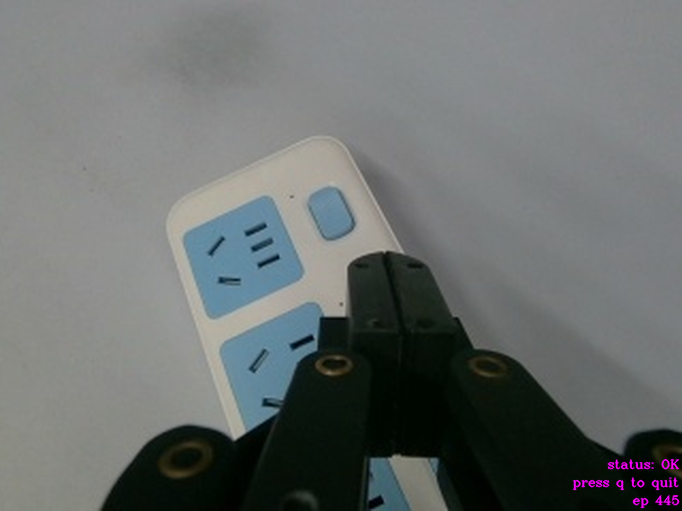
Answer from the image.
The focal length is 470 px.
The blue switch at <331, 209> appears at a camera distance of 0.15 m.
